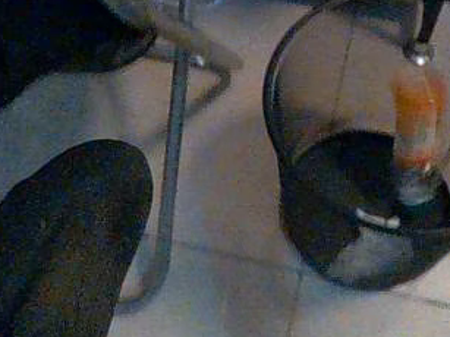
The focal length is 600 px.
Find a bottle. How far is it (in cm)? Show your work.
Position in the image: (419, 88)
Opposite edges: (396, 129), (441, 129)
Span in the image = 441 − 396 = 45 px
Actual span ≈ 5.0 cm
Distance from the camera = focal length × actual span ÷ span in the image = 600 × 5.0 ÷ 45 = 66.7 cm
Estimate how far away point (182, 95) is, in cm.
57.1
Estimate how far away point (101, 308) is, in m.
0.083
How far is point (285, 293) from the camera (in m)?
0.665
